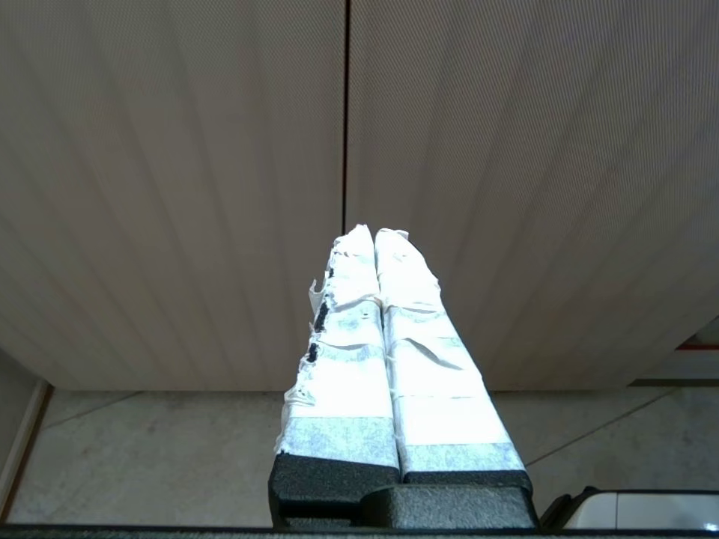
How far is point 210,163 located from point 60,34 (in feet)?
0.37

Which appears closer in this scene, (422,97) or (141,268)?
(422,97)

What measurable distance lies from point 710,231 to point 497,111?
0.24m

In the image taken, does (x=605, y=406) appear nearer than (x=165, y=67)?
No

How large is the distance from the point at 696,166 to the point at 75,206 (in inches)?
18.19

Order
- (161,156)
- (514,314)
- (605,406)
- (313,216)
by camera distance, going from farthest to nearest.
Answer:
(605,406)
(514,314)
(313,216)
(161,156)

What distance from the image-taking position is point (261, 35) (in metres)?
0.26

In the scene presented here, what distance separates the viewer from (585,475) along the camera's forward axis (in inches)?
28.13

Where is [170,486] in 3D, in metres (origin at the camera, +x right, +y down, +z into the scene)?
(-0.268, 0.308, 0.672)

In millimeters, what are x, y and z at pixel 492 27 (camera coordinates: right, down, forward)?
(71, -129, 264)

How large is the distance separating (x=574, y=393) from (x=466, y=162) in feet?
1.90

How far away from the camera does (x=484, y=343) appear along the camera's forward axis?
1.937 feet

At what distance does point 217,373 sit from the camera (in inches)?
25.57

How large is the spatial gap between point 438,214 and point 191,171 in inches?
7.49

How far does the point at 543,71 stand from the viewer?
11.33 inches

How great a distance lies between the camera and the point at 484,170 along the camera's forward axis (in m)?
0.35

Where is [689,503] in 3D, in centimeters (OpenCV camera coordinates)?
(30.8, 21.9, 46.4)

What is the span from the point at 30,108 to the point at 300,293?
270 millimetres

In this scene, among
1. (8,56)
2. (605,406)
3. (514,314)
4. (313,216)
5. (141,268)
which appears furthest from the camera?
(605,406)

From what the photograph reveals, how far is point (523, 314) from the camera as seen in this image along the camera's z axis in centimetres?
53.1

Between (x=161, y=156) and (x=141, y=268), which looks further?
(x=141, y=268)

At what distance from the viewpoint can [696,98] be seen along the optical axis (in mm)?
307

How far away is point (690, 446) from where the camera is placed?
746mm
